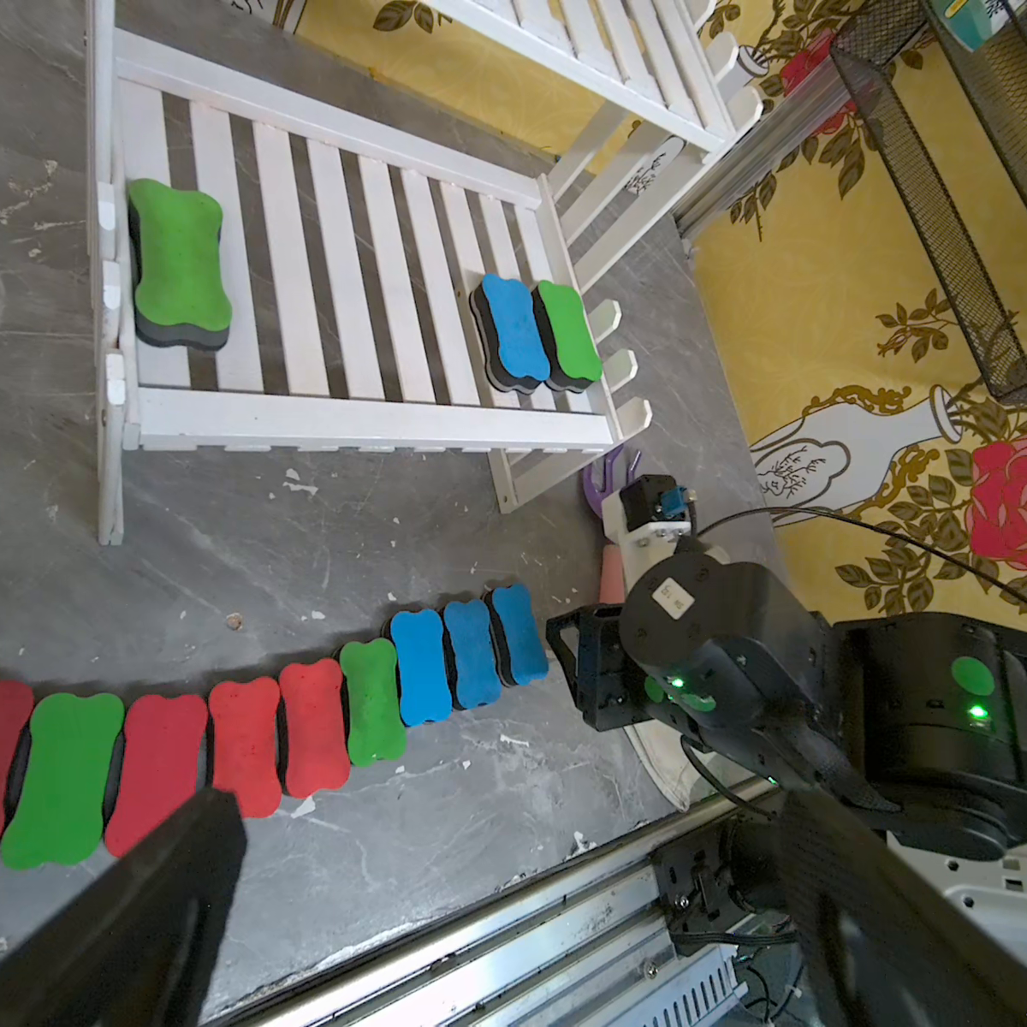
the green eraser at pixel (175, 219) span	7.0 cm
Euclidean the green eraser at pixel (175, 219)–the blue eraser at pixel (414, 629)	26.4 cm
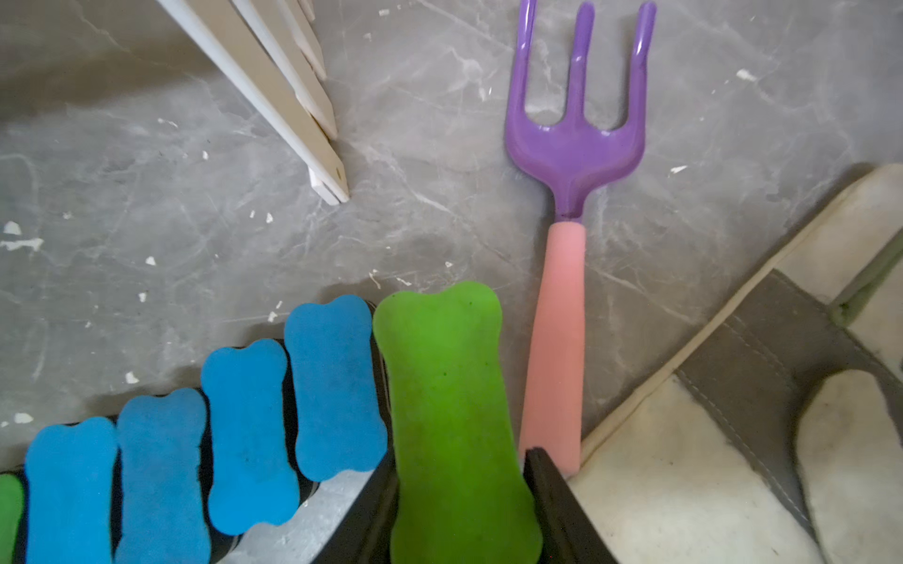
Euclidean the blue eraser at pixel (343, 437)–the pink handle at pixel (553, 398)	9.2 cm
